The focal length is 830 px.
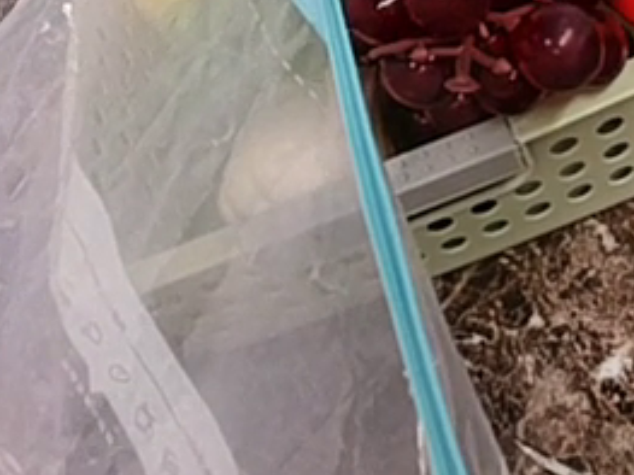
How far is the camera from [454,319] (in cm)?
27.9

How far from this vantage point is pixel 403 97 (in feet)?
0.636

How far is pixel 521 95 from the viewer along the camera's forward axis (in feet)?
0.602

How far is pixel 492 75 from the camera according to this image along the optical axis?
0.591ft

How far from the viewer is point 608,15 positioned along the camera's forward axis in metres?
0.199

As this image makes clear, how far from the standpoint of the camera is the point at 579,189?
0.823ft
